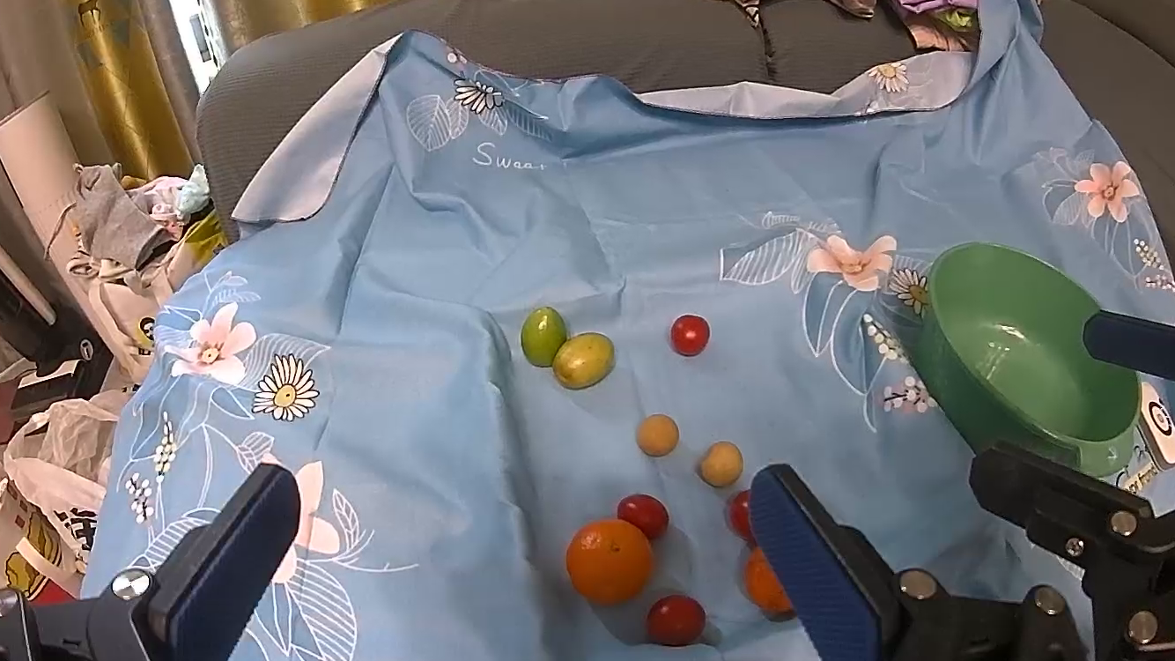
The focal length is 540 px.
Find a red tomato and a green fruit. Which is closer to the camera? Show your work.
Red tomato: at (673, 620), depth ≈ 23.0 cm
Green fruit: at (585, 357), depth ≈ 36.2 cm
Comparison: 23.0 < 36.2
Closer: red tomato
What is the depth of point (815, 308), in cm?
38.1
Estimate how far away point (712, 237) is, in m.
0.477
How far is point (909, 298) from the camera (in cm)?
39.2
